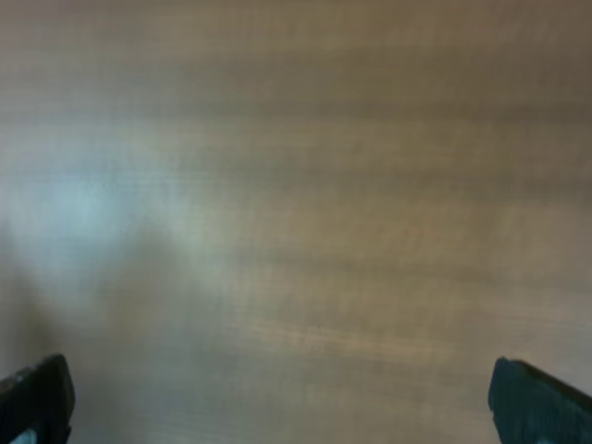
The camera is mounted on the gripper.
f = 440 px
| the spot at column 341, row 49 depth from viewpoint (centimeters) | 30 |
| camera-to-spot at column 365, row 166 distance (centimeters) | 28 |
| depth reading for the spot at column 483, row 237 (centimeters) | 26 |
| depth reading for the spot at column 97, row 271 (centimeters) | 30 |
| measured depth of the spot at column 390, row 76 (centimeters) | 29 |
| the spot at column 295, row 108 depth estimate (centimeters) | 30 |
